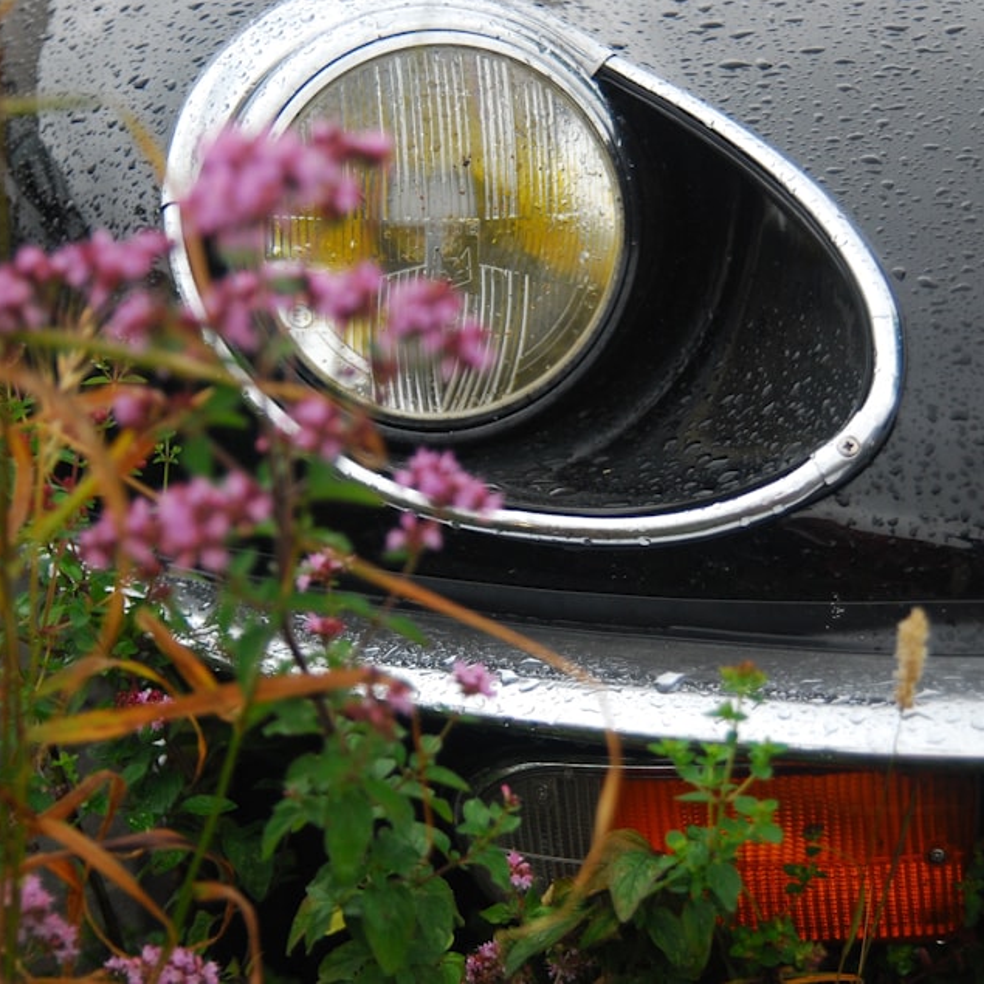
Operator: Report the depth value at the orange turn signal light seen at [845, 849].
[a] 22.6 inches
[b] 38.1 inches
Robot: [b] 38.1 inches
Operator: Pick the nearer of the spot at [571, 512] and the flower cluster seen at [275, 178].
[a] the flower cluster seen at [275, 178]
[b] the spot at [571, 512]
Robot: [a] the flower cluster seen at [275, 178]
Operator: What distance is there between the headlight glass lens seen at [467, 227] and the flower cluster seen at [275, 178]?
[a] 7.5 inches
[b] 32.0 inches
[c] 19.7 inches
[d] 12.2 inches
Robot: [d] 12.2 inches
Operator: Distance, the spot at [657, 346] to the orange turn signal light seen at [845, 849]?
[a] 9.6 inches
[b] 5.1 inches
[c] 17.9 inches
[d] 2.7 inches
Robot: [a] 9.6 inches
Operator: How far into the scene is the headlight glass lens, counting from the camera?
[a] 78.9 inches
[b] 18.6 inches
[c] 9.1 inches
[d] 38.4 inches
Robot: [d] 38.4 inches
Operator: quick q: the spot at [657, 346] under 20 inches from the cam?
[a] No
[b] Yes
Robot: [a] No
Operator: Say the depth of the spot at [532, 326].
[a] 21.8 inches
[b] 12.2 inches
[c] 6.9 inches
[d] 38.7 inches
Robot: [d] 38.7 inches
